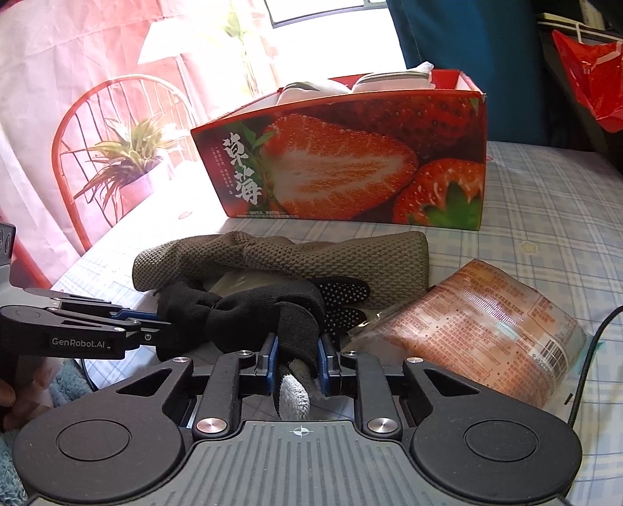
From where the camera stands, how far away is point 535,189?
256mm

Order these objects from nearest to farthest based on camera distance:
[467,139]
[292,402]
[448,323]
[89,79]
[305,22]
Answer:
[292,402], [448,323], [467,139], [89,79], [305,22]

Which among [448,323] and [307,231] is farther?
[307,231]

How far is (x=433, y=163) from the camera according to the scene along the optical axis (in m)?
0.212

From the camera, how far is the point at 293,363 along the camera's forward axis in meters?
0.124

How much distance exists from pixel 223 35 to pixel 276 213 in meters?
0.770

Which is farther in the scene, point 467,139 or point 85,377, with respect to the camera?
point 85,377

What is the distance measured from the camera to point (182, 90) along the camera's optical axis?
0.614 metres

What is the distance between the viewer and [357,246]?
20.0 cm

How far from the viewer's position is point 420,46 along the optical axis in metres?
0.370

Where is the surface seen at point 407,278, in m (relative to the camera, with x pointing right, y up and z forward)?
(0.073, -0.004, 0.184)

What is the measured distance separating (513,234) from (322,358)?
0.234 m

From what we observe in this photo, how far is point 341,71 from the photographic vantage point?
5.460 ft

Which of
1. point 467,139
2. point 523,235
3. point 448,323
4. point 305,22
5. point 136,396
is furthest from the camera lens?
point 305,22

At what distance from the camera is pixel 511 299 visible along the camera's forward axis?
0.126 metres

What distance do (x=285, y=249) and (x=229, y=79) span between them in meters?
0.804

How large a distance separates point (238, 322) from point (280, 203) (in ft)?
0.639

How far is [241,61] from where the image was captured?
29.64 inches

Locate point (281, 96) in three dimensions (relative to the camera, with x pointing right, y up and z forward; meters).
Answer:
(-0.022, 0.241, 0.348)

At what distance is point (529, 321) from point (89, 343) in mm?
240

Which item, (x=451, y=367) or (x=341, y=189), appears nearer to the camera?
(x=451, y=367)

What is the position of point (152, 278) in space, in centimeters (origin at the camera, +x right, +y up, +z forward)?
(-14.6, -0.7, 26.9)

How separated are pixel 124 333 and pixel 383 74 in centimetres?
37.2
